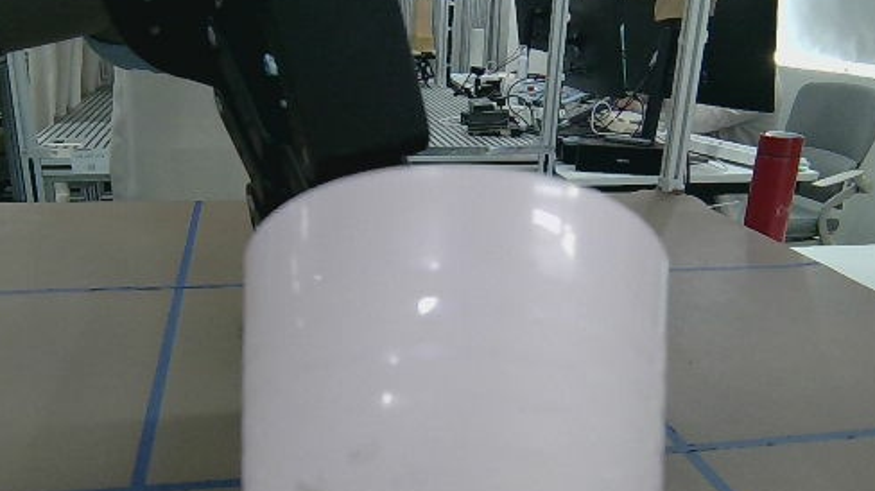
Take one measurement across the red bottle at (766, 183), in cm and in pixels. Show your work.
Real size ≈ 6.3 cm
Edges: (752, 181), (794, 189)
Apparent size = √((794 - 752)² + (189 - 181)²) = 43 px
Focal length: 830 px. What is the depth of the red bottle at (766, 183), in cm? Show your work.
Distance = focal length · real size / apparent size = 830 · 6.3 / 43 = 121.6 cm
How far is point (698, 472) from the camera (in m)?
0.59
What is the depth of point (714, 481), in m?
0.59
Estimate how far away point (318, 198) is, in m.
0.15
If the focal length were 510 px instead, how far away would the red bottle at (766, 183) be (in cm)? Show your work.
Distance = focal length · real size / apparent size = 510 · 6.3 / 43 = 74.7 cm
